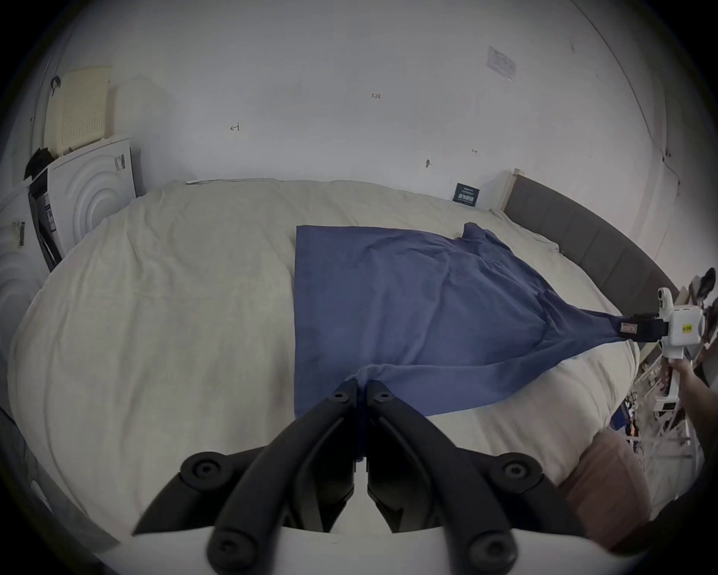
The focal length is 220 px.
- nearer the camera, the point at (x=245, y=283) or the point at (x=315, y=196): The point at (x=245, y=283).
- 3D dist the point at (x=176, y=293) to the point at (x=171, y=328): 7.1 cm.
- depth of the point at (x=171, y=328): 21.0 cm.
